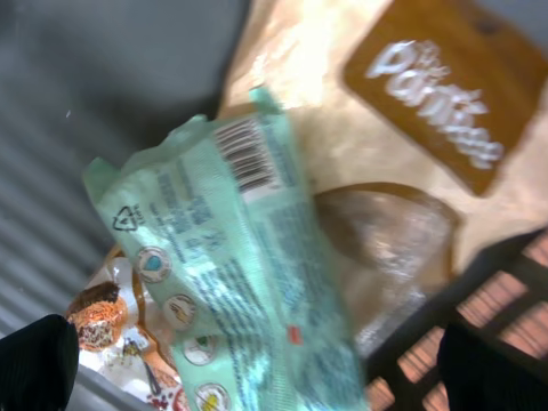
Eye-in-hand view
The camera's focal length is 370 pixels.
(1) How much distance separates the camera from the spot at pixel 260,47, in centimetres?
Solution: About 13.2 cm.
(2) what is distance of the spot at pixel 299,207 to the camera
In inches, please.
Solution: About 5.0 in.
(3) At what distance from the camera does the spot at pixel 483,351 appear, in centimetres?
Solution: About 8.0 cm.
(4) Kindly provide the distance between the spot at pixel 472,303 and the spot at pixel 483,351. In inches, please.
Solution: About 2.9 in.
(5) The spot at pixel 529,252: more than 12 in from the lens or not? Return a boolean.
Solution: False
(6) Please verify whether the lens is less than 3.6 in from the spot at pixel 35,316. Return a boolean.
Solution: False
